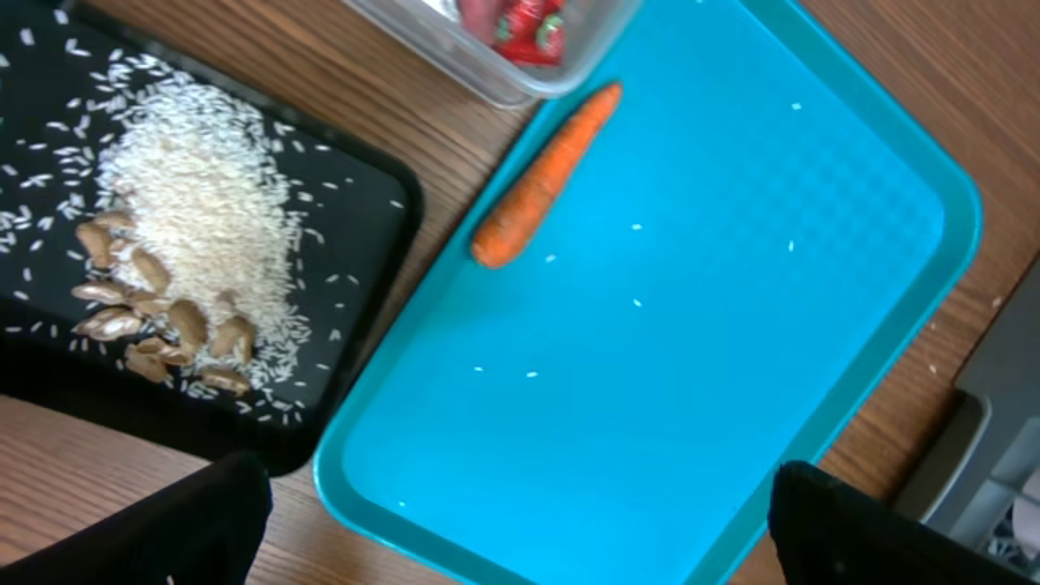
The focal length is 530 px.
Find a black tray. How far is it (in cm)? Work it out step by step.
Location: (366, 218)
Endpoints: (106, 425), (222, 75)
Apparent span = √((222 − 106)² + (425 − 75)²) = 369 px
Real span ≈ 19.0 cm
Depth = focal length × real span / apparent span = 530 × 19.0 / 369 = 27.3 cm
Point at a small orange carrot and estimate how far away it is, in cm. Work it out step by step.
Location: (507, 229)
Endpoints: (482, 263), (618, 82)
Apparent span = √((618 − 482)² + (263 − 82)²) = 226 px
Real span ≈ 13.0 cm
Depth = focal length × real span / apparent span = 530 × 13.0 / 226 = 30.5 cm
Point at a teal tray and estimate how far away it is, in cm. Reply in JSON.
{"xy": [597, 382], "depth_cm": 34.7}
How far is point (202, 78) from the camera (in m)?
0.273
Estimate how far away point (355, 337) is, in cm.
31.5
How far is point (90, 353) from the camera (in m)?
0.290
